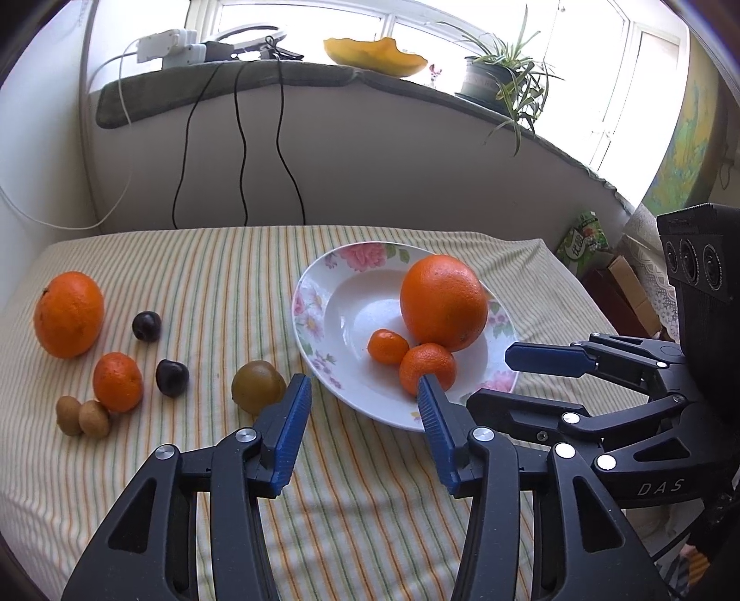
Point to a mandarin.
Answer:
(117, 382)

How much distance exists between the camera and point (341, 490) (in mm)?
132

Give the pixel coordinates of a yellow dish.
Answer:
[375,56]

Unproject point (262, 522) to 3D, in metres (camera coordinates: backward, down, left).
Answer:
(-0.111, 0.114, 0.054)

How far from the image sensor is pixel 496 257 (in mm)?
345

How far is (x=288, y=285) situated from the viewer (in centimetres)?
23.8

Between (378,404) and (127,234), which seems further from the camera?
(127,234)

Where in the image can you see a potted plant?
(504, 79)

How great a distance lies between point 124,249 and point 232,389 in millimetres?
226

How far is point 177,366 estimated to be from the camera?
147 millimetres

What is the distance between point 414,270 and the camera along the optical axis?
7.79 inches

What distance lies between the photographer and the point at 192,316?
0.194 metres

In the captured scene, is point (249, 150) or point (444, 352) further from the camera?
point (249, 150)

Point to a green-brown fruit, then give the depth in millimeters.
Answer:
(258, 386), 146 millimeters

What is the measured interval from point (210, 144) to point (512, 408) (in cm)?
45.2

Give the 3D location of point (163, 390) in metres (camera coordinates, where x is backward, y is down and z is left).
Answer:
(-0.140, 0.052, 0.125)

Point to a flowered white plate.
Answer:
[315,319]

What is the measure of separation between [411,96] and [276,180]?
0.257m

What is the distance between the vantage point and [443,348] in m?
0.177

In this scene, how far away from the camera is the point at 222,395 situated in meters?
0.159

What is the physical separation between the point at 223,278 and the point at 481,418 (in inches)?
8.82

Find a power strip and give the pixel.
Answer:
[171, 46]

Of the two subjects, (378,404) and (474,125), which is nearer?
(378,404)
